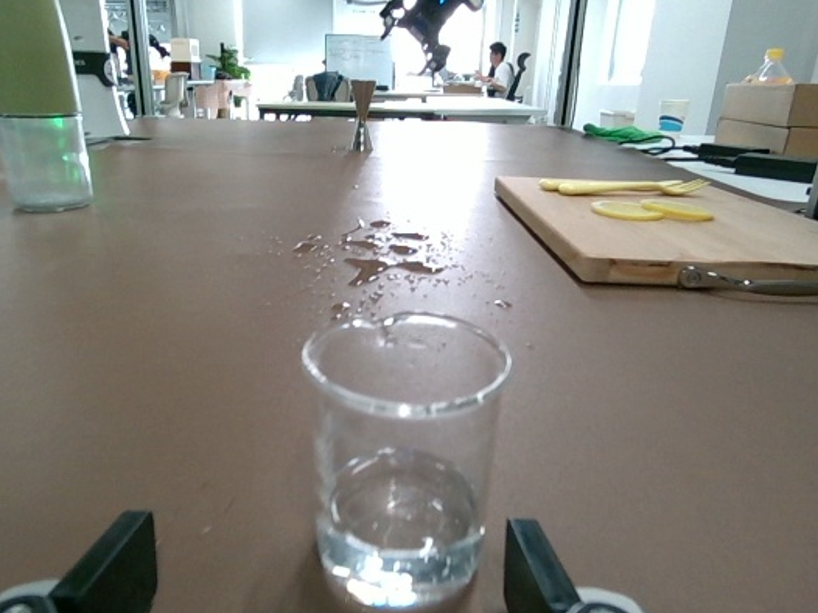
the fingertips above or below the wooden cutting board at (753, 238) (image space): below
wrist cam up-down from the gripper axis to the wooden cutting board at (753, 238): up: 0.080 meters
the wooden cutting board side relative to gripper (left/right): right
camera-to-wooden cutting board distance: 0.435 meters
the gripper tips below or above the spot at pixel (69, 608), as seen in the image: above
